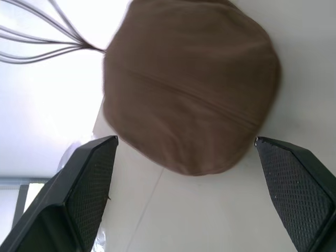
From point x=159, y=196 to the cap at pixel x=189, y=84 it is 174 mm.
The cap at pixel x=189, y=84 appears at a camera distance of 197 mm.
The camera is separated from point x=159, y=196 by 297 mm.
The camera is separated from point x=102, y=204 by 80 mm.
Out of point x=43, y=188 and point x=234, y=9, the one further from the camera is point x=234, y=9.
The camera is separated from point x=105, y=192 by 84 mm.
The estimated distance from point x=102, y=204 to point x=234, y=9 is 225 mm.
